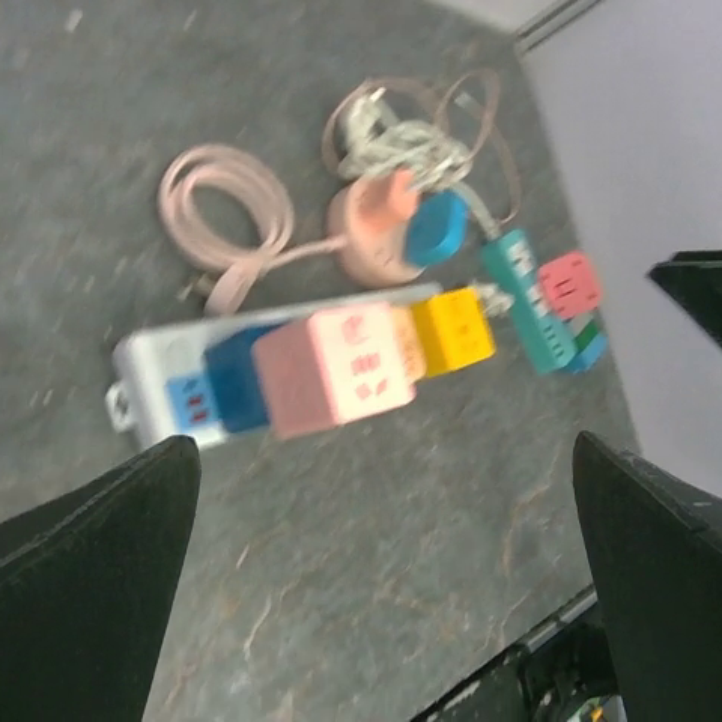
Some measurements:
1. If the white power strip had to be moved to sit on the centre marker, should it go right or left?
right
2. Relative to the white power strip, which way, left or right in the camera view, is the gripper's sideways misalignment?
right
